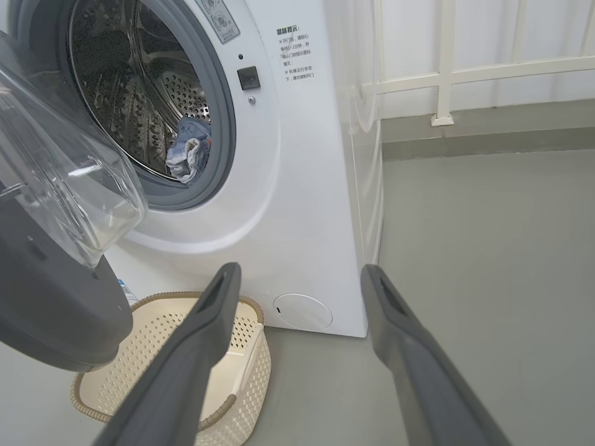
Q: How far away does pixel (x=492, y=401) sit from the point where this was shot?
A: 42.3 cm
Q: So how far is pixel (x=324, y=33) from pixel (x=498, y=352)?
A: 52.0 cm
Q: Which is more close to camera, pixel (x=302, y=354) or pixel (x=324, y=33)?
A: Pixel (x=324, y=33)
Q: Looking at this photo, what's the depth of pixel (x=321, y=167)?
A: 35.0 cm
